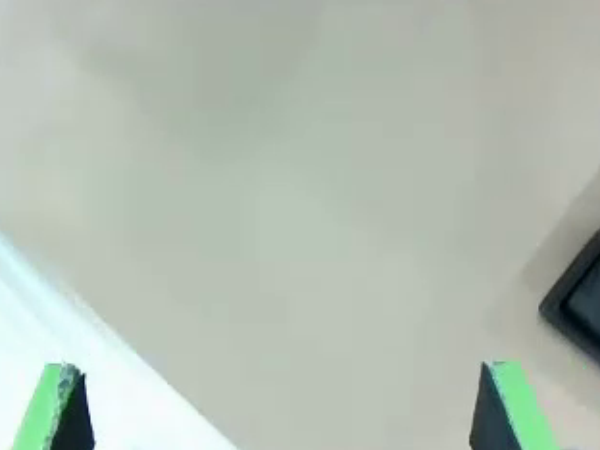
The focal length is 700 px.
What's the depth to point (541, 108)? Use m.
0.419
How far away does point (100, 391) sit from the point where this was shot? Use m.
0.643
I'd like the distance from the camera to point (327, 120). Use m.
0.452
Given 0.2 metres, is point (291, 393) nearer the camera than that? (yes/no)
No.
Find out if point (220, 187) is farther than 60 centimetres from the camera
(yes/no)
No.
